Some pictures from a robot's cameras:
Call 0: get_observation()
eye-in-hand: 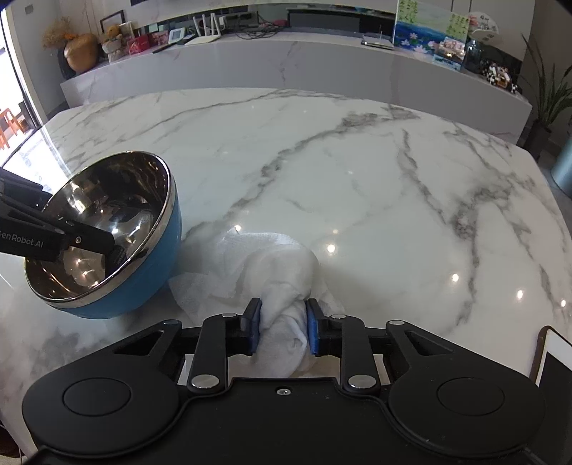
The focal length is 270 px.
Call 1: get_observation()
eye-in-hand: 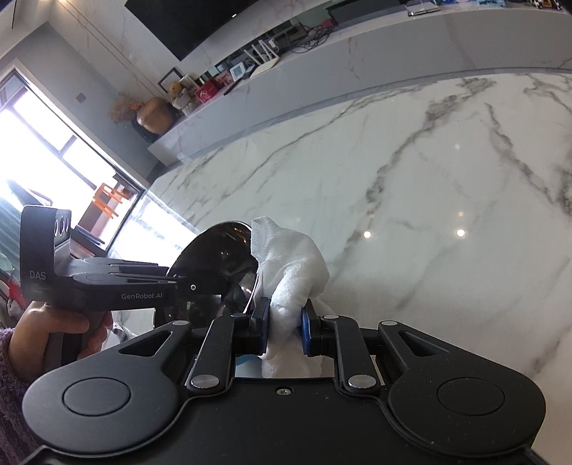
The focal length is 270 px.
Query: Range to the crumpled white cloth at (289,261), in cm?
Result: 14.3
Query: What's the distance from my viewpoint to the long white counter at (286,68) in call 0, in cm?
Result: 114.2
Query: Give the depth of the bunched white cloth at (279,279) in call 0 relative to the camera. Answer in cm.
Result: 13.4
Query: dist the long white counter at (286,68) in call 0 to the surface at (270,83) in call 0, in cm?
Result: 12.9
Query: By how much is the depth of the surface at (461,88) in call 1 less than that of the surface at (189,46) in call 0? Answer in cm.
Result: 87.0
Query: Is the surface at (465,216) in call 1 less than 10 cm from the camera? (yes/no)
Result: No.
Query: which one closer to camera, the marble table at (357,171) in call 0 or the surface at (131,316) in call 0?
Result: surface at (131,316) in call 0
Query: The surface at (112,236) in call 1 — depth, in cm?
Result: 231.0
